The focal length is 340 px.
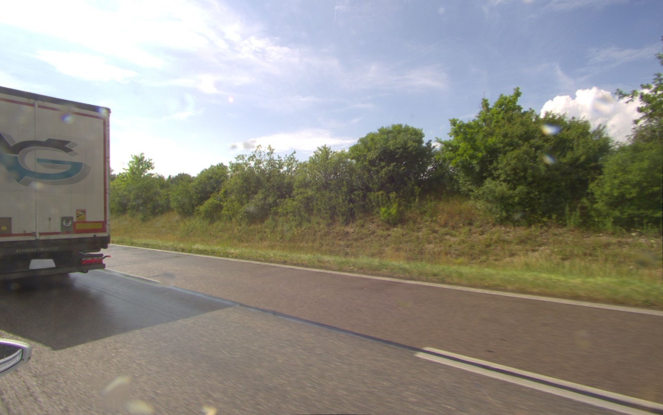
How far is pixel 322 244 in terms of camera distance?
1725cm

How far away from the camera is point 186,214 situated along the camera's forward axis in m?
31.1

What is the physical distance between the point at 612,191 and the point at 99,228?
15144mm

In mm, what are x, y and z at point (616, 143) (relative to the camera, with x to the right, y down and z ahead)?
(11088, -2628, 13212)

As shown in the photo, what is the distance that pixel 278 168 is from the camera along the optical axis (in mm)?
25274

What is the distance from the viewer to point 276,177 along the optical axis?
2413 centimetres

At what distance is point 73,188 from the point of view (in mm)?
7028

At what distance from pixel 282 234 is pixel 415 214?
791cm

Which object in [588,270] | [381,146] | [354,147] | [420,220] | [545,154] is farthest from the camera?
[354,147]

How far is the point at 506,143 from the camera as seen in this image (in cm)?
1417

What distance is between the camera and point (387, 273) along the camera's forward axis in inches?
336

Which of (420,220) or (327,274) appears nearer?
(327,274)

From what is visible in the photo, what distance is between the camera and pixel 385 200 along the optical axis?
17513 millimetres

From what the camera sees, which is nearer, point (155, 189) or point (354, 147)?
point (354, 147)

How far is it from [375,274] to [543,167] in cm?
827

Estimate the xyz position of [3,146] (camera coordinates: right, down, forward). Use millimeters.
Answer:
(-6118, -1207, 6324)

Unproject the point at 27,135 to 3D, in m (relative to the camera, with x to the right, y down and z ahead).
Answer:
(-5.81, -1.44, 6.46)

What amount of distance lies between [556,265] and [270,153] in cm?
1948

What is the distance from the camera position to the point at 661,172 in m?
11.0

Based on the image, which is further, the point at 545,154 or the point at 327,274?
the point at 545,154

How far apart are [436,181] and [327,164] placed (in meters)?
7.22

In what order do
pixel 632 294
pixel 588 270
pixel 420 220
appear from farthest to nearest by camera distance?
pixel 420 220, pixel 588 270, pixel 632 294

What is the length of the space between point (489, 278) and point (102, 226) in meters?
8.47
